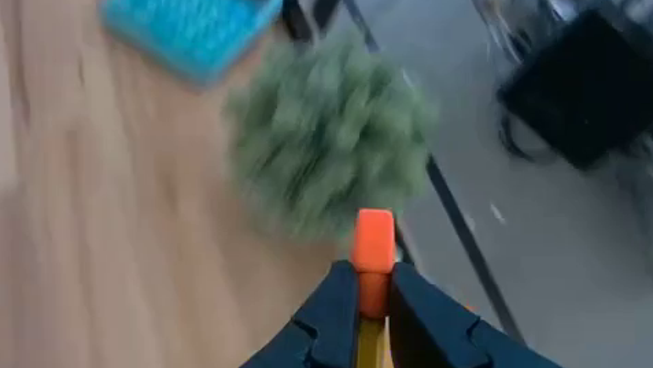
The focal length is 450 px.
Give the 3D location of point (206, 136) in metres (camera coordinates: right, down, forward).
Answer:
(-0.100, -0.039, 0.377)

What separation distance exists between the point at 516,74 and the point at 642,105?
21.37 inches

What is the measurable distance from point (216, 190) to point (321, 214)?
4.31 inches

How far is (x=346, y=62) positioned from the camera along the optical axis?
0.925ft

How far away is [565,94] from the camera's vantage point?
2.009m

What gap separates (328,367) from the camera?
0.193 ft

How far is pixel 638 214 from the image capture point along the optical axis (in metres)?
2.230

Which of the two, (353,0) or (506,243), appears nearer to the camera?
(506,243)

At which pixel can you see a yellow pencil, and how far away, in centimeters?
(372,360), 9.6 centimeters

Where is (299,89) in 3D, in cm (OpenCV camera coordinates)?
(-1.6, -5.6, 26.9)

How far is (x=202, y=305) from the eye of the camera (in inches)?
11.97

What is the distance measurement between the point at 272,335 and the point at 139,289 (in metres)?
0.096

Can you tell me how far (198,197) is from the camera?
0.345 metres

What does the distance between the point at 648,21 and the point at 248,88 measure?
247.6 centimetres

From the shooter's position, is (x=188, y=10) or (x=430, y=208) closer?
(x=188, y=10)

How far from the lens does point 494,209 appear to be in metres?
1.776

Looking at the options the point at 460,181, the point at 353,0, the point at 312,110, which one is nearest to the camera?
the point at 312,110

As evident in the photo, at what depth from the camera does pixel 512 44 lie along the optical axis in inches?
99.09
